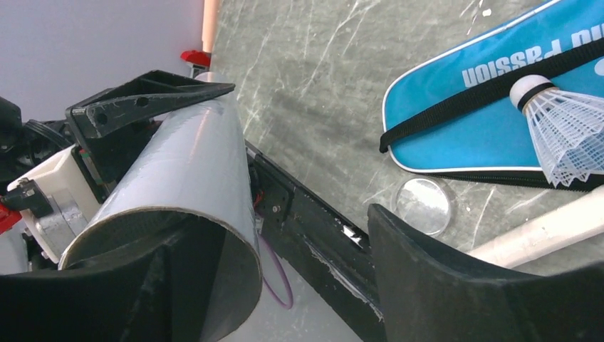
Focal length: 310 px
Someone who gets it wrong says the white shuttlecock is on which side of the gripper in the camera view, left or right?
left
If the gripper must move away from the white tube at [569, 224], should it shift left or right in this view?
left
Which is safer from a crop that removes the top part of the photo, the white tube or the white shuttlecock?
the white tube
